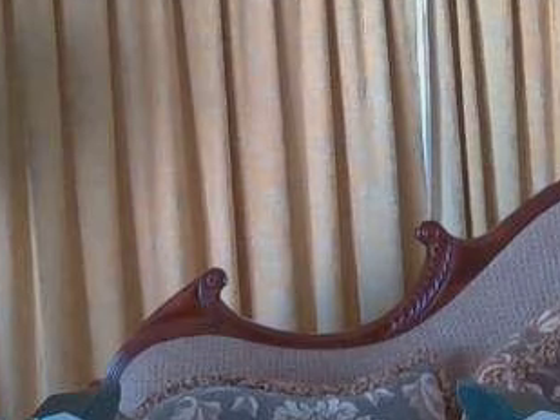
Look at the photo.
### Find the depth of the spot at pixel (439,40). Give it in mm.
About 2378 millimeters.

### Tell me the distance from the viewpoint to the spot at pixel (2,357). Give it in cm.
About 230.8 centimeters.

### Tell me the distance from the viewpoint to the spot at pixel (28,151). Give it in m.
About 2.303 meters.

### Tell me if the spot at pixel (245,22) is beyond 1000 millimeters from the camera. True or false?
True.

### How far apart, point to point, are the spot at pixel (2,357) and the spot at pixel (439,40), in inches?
About 69.9 inches.

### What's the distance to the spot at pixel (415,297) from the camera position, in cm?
About 183.1 centimeters.

